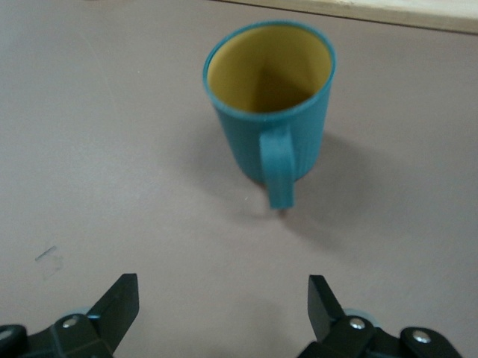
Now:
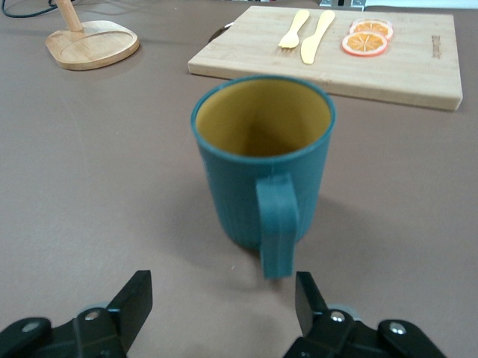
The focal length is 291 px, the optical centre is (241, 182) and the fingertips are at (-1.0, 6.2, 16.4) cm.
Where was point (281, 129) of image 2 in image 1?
[290, 72]
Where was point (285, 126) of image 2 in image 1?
[293, 69]
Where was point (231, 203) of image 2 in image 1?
[242, 148]
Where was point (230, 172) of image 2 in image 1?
[237, 126]
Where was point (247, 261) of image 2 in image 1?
[258, 193]
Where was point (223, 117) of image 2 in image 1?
[233, 67]
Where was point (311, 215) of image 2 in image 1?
[314, 154]
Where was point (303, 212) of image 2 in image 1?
[305, 156]
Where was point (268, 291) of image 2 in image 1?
[274, 217]
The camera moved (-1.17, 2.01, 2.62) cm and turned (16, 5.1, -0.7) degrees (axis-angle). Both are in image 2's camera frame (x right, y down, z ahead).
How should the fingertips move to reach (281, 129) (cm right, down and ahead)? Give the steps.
Match in image 1: (290, 72)
Lens distortion: small
With the camera's turn undone = (290, 72) rotated by (-16, -5.1, 0.7) degrees = (262, 159)
Shift in y = 159 - 129 = 30 px
Pixels from centre = 159 - 182 = -23 px
Depth = (focal length * move down - pixels from centre * move ahead) / shift = (291 * 2.01 - (-23) * 2.62) / 30 = (584.91 - (-60.26)) / 30 = 645.17 / 30 = 21.5 cm
Right of the camera = (x - centre x) * depth / focal length = (281 - 241) * 21.5 / 291 = 3.0 cm
Down from the camera = (y - centre y) * depth / focal length = (129 - 182) * 21.5 / 291 = -3.9 cm
From the fingertips = (right, down, depth) - fingertips = (3.0, -3.9, 21.5) - (-1.0, 6.2, 16.4) = (4.0, -10.1, 5.1) cm
If I closed now, would that point be between the fingertips? no
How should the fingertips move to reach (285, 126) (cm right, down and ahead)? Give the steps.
Match in image 1: (293, 69)
Lens distortion: small
With the camera's turn undone = (293, 69) rotated by (-16, -5.1, 0.7) degrees = (265, 157)
Shift in y = 157 - 126 = 31 px
Pixels from centre = 157 - 182 = -25 px
Depth = (focal length * move down - pixels from centre * move ahead) / shift = (291 * 2.01 - (-25) * 2.62) / 31 = (584.91 - (-65.5)) / 31 = 650.41 / 31 = 21.0 cm
Right of the camera = (x - centre x) * depth / focal length = (285 - 241) * 21.0 / 291 = 3.2 cm
Down from the camera = (y - centre y) * depth / focal length = (126 - 182) * 21.0 / 291 = -4.0 cm
From the fingertips = (right, down, depth) - fingertips = (3.2, -4.0, 21.0) - (-1.0, 6.2, 16.4) = (4.2, -10.2, 4.6) cm
If I closed now, would that point be between the fingertips? no
